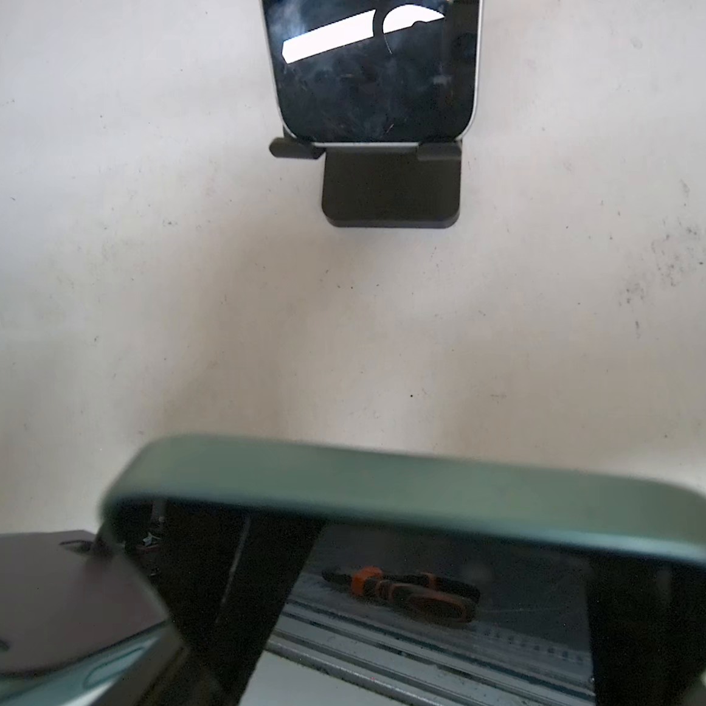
Input: Which lateral direction increases the gripper's distance from the phone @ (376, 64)?
Output: Right
Input: To be placed on the phone, does the black folding stand @ (388, 186) have to go down or up in the frame?
Output: Up
Input: Would moving the gripper ahead by 2in leave its fingertips short of the phone?
Output: Yes
Input: Answer farther or closer: relative to the camera, which way must the black folding stand @ (388, 186) move to reach the phone?
Output: Closer
